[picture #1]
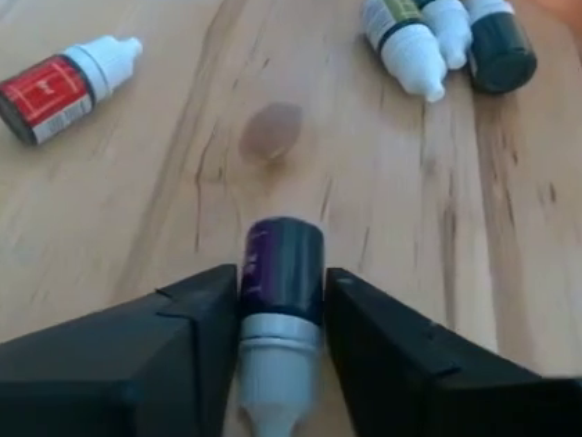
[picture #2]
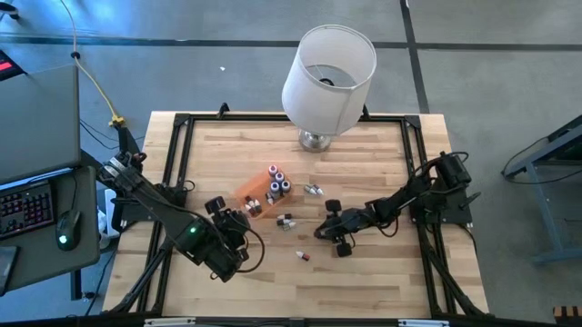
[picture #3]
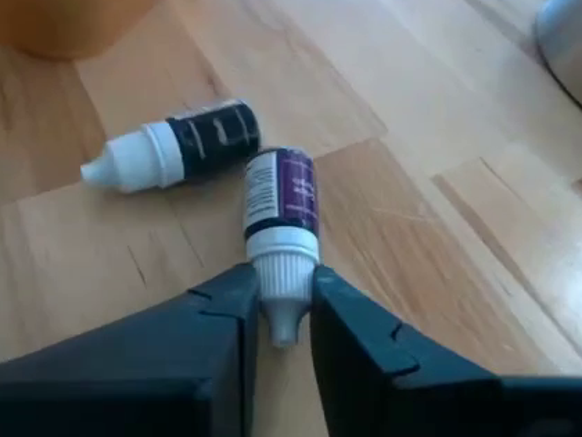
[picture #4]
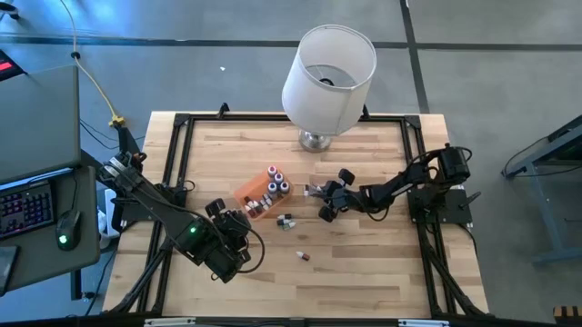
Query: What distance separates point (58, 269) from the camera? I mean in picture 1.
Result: 4.1 in
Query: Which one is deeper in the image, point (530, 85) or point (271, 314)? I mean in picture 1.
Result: point (530, 85)
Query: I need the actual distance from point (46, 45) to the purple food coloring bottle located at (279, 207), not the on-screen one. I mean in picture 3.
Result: 3.8 in
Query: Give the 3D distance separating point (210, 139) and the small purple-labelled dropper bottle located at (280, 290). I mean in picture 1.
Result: 2.3 in
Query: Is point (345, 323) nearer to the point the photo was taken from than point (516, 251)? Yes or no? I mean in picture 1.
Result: yes
